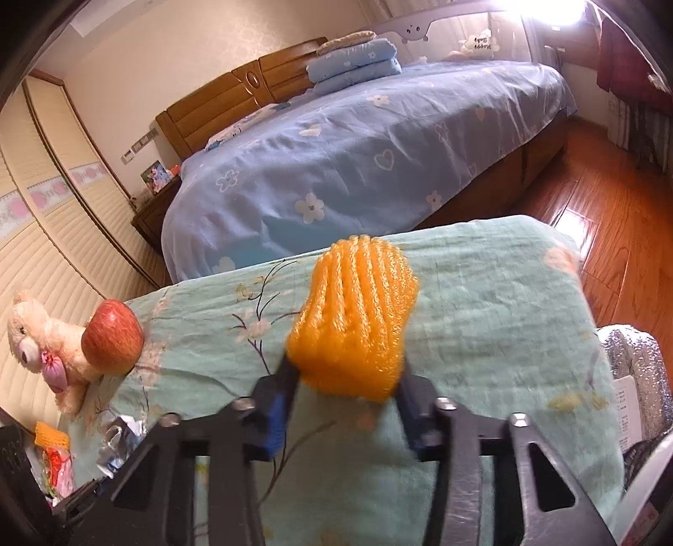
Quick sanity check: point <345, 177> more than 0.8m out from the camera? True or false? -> False.
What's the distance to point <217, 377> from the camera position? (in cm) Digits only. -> 16.8
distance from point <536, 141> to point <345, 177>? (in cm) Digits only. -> 83.1
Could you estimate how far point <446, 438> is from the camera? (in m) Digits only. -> 0.065
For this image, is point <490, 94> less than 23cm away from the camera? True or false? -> False.
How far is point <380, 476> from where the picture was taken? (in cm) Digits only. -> 9.5
